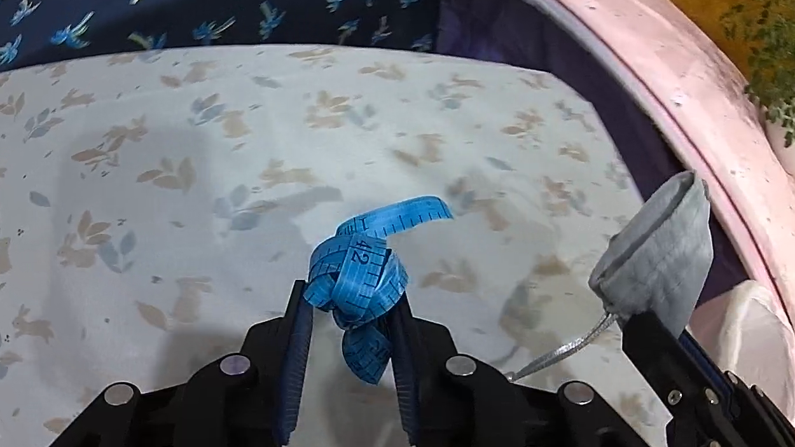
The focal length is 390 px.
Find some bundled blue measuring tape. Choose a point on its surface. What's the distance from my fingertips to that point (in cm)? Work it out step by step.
Where the fingertips would meet: pixel (346, 291), depth ≈ 13.1 cm
Bundled blue measuring tape: pixel (358, 280), depth ≈ 10.0 cm
Ahead = object depth − fingertip depth = 10.0 − 13.1 = -3.1 cm
Right of the fingertips ≈ 0.3 cm
Down from the fingertips ≈ -1.1 cm
Distance = √(ahead² + right² + down²) = √((-3.1)² + 0.3² + (-1.1)²) = 3.3 cm
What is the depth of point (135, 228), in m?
0.180
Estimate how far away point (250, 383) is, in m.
0.073
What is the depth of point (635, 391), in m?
0.168
